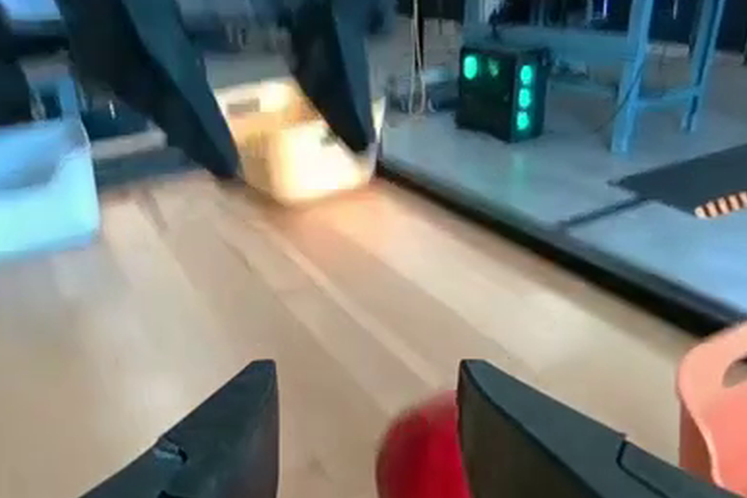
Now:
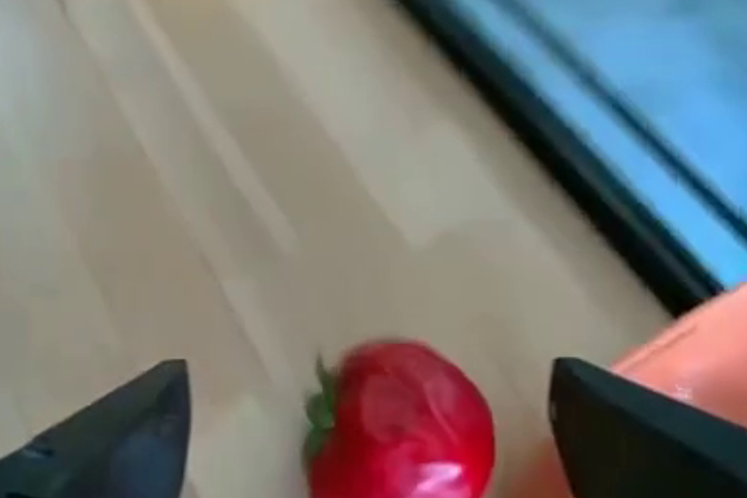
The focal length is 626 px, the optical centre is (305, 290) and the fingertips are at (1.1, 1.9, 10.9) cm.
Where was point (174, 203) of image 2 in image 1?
[334, 357]
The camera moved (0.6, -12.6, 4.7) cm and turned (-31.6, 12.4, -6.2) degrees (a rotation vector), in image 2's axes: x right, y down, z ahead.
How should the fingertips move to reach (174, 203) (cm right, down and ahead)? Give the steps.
Match in image 1: (334, 357)
Lens distortion: small
With the camera's turn undone = (334, 357) rotated by (31.6, -12.4, 6.2) degrees = (202, -16)
Parallax in y = -16 - 203 = -219 px
Pixels from centre = -16 - 290 = -306 px
Depth = (focal length * move down - pixels from centre * move ahead) / parallax = (626 * (-12.6) - (-306) * 4.7) / (-219) = (-7887.6 - (-1438.2)) / (-219) = -6449.4 / (-219) = 29.4 cm
Right of the camera = (x - centre x) * depth / focal length = (174 - 305) * 29.4 / 626 = -6.2 cm
Down from the camera = (y - centre y) * depth / focal length = (203 - 290) * 29.4 / 626 = -4.1 cm
Offset = (right, down, depth) - fingertips = (-6.2, -4.1, 29.4) - (1.1, 1.9, 10.9) = (-7.3, -6.0, 18.5) cm
Between the fingers? no
